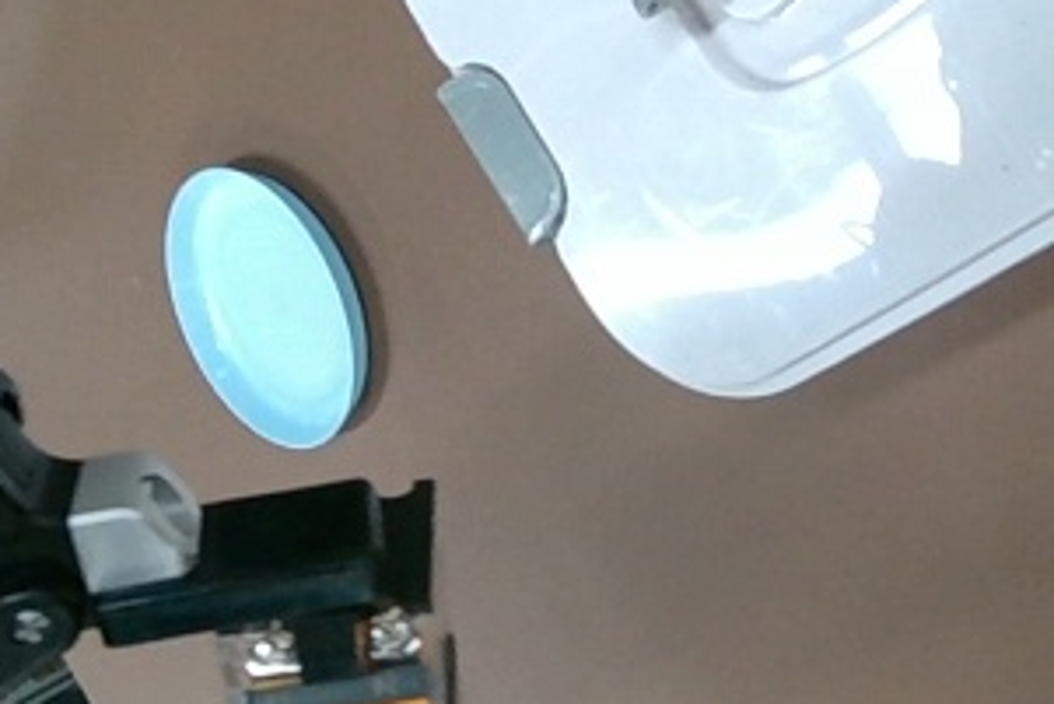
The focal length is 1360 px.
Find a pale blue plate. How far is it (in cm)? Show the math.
Location: (267, 309)
Opposite edges: (201, 171), (332, 434)
Size in pixels = sqrt((332 - 201)^2 + (434 - 171)^2) = 294 px
Actual size: about 18.5 cm
Depth = focal length * actual size / size in pixels = 1360 * 18.5 / 294 = 85.6 cm
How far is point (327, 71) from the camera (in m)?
0.766
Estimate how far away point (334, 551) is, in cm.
24.6
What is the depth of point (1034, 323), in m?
0.545
